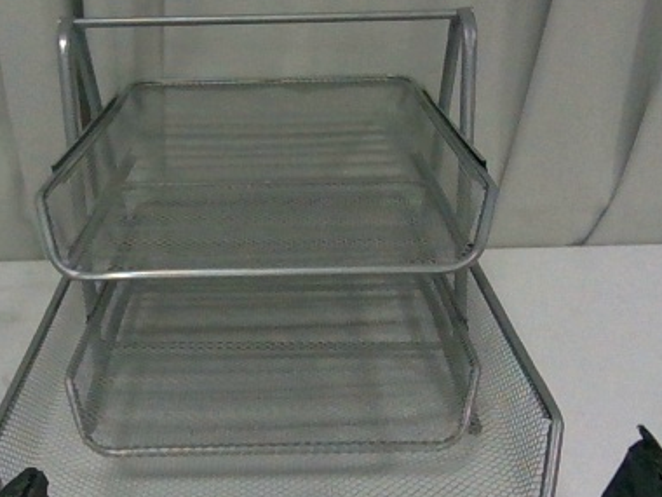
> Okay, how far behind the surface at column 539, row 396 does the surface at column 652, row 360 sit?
Approximately 278 millimetres.
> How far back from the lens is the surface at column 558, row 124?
Approximately 685 millimetres.
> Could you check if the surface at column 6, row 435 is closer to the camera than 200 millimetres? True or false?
False.
